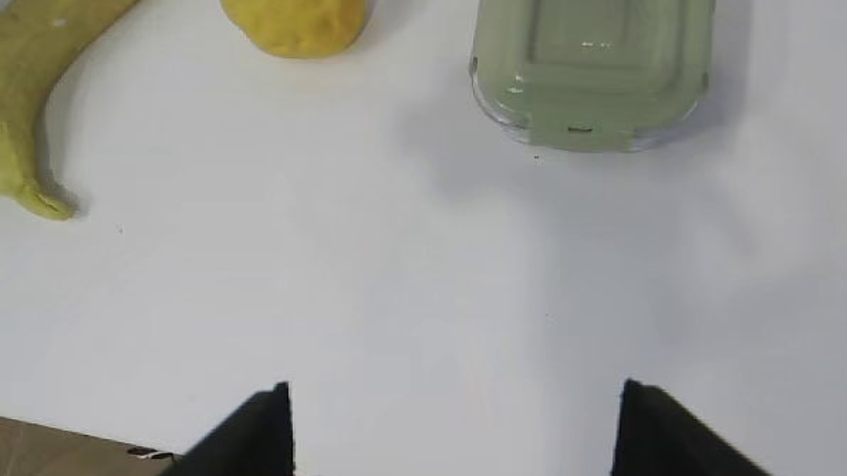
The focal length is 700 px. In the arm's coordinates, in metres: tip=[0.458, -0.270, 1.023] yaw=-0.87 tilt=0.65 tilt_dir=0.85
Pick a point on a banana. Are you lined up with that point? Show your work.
Banana: pixel (49, 74)
Going straight down, the gripper lands at: (494, 439)
Offset right in the picture ≈ -0.247 m
Offset up in the picture ≈ 0.205 m
Picture right, in the arm's axes = (cos(yaw), sin(yaw)) = (cos(-0.87), sin(-0.87)) = (0.645, -0.764)
Picture up, in the arm's axes = (-sin(yaw), cos(yaw)) = (0.764, 0.645)
Move = offset right · picture right + offset up · picture up = -0.247 · (0.645, -0.764) + 0.205 · (0.764, 0.645) = (-0.003, 0.321) m
New position = tip + move = (0.458, -0.270) + (-0.003, 0.321) = (0.455, 0.051) m
Length of the move = √((-0.003)² + 0.321²) = 0.321 m
Lined up (within 0.02 m)? 0.321 ≥ 0.02, so no
